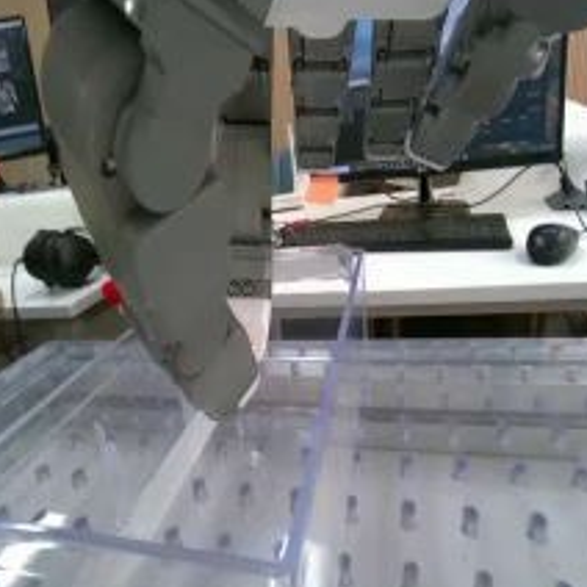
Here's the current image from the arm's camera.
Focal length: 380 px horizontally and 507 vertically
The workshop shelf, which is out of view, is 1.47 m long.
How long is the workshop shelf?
1.47 m

What is the depth value of the spot at pixel (477, 386) (inches)?
About 8.9 inches

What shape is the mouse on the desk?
The mouse is a rounded oval.

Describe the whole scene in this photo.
Grey robot fingers reach down from the top of the view over clear plastic containers with rows of small marks showing at the bottom. Behind them are white desks holding computer equipment and a pair of dark headphones.

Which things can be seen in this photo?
Grey gripper fingers, clear plastic containers, a keyboard, a mouse, monitors, headphones and white desks are in view.

Is the keyboard at (397, 231) in excess of 50 inches from the lens? Answer yes or no.
No

